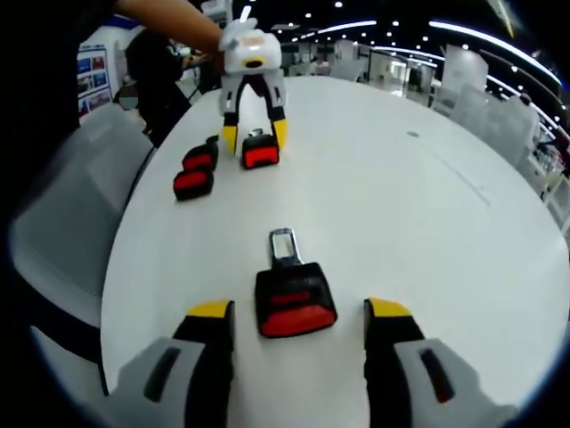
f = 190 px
[request] Pixel (203, 281) — depth, in inches? Digits only.
[reply] 5.7
[request] Pixel (436, 113) — depth, in inches? Digits only.
[reply] 25.0
[request] Pixel (305, 342) — depth, in inches? Digits only.
[reply] 4.3
[request] Pixel (208, 156) — depth, in inches? Digits only.
[reply] 9.4
[request] Pixel (262, 251) — depth, in inches? Digits only.
[reply] 6.4
